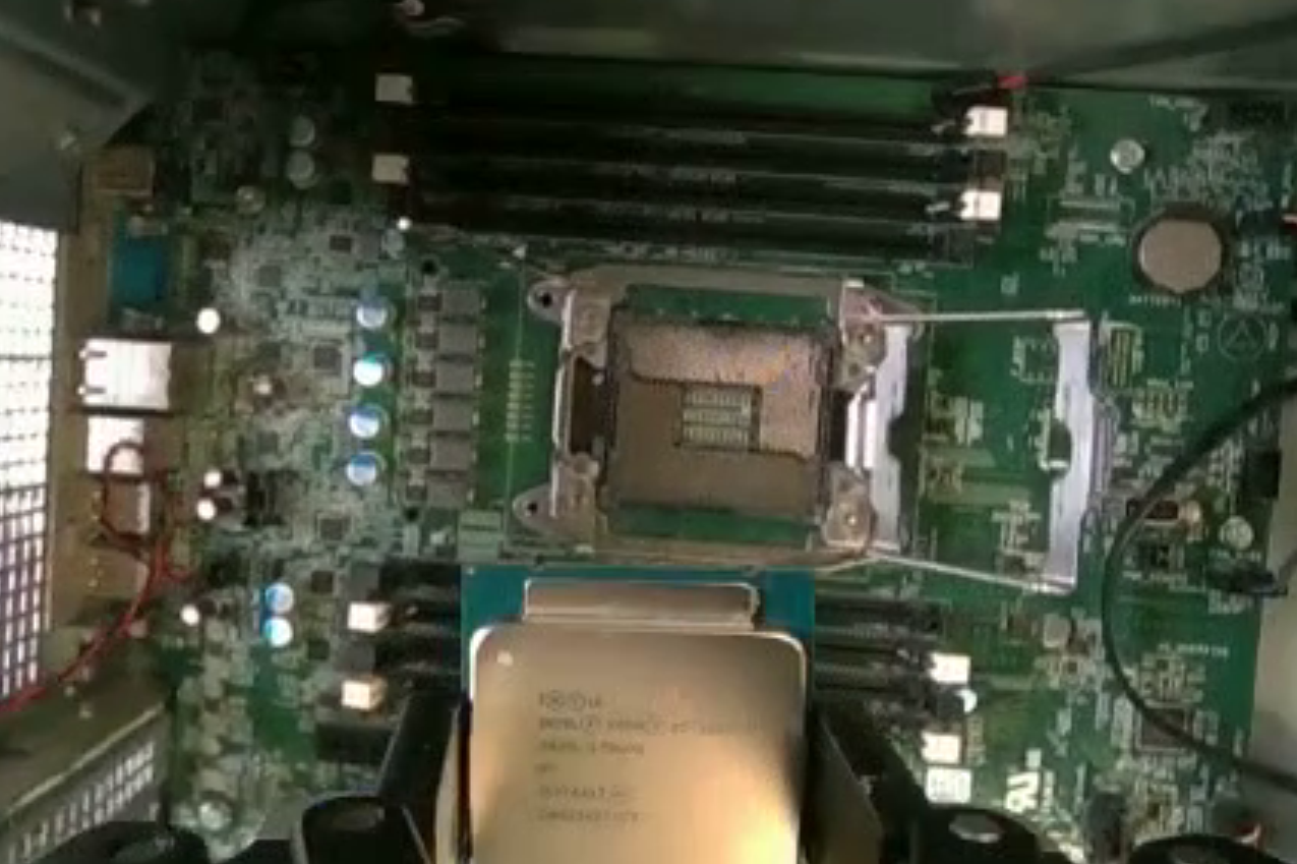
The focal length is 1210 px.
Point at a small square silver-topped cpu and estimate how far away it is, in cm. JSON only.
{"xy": [639, 712], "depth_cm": 13.8}
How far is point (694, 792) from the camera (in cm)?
13.7
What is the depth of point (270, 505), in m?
0.33
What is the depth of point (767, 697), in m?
0.14
